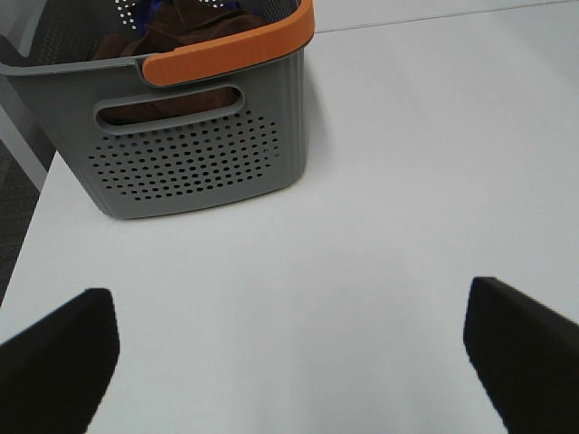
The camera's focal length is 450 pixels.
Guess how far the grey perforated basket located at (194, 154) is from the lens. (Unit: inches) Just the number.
16.1

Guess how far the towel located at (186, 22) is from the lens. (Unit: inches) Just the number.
24.0

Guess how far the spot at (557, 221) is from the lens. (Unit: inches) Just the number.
17.1

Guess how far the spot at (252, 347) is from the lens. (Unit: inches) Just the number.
14.7

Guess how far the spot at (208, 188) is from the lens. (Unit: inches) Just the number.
17.8

